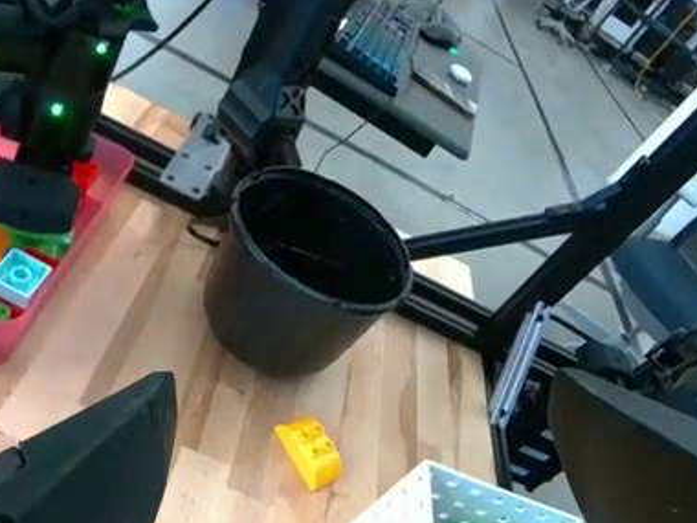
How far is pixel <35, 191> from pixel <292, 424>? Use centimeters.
about 27.5 centimeters
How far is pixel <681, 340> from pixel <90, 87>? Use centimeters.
about 71.1 centimeters
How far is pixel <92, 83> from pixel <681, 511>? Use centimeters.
about 43.1 centimeters
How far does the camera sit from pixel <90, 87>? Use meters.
about 0.412 meters
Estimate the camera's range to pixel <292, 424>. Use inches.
about 20.0 inches
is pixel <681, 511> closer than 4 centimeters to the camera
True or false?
false
